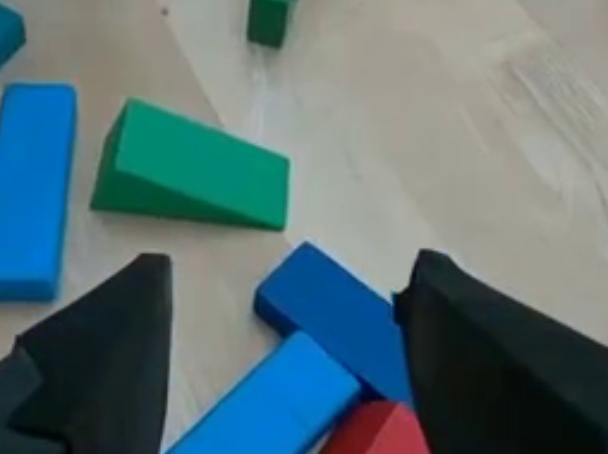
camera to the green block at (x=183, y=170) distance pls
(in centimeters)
Somewhere near 24.6 cm.
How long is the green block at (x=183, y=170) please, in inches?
2.4 in, roughly.
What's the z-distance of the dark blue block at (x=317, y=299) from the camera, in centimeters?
22.5 cm or so.
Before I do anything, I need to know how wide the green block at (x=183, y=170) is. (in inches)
That'd be about 1.2 in.
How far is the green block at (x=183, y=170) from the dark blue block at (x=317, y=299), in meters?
It comes to 0.058 m.
